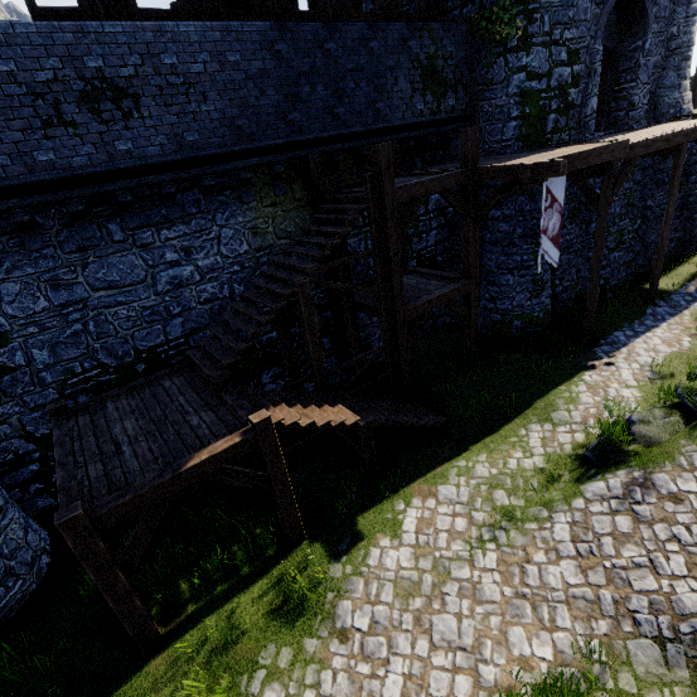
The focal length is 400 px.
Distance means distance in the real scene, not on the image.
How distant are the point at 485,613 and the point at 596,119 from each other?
1850 centimetres

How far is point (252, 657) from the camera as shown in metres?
6.59

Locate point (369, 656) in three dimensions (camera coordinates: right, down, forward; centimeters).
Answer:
(33, 488, 634)

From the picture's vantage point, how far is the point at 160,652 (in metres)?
6.70

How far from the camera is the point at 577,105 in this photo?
46.4 feet

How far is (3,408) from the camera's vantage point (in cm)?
903

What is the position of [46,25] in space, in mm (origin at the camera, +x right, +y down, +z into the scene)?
(-5633, -5998, 7468)

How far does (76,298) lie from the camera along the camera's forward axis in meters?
9.31

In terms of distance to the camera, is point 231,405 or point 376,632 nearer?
point 376,632

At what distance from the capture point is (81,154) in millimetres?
8270

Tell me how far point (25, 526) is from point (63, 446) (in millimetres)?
3342

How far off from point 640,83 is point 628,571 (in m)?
17.4

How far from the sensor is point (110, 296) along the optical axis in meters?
9.72

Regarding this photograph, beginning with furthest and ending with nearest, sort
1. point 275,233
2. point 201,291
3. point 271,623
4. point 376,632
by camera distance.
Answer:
point 275,233 > point 201,291 > point 271,623 > point 376,632

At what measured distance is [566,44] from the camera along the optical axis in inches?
512

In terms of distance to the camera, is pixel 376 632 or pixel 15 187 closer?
pixel 376 632

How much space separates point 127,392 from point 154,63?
7.12 meters

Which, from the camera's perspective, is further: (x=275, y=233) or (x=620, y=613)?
(x=275, y=233)

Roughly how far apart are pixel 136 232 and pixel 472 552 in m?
10.2

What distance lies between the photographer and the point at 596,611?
20.7 ft

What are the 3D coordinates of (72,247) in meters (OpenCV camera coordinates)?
(-6.24, -2.27, 9.00)

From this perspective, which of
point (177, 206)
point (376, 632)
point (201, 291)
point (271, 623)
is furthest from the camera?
point (201, 291)

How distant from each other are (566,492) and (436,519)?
8.75 ft
